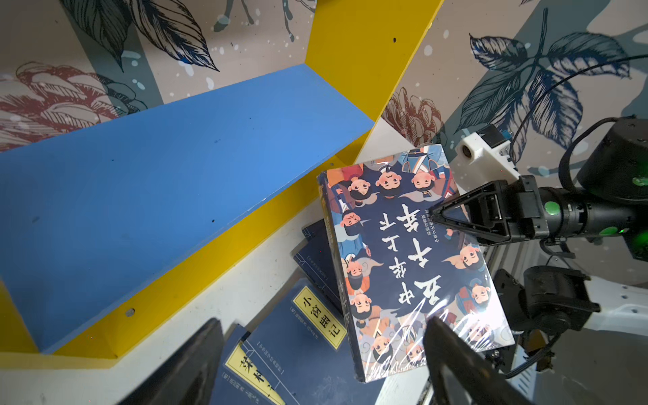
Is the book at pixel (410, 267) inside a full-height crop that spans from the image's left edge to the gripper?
no

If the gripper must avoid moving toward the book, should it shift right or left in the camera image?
left

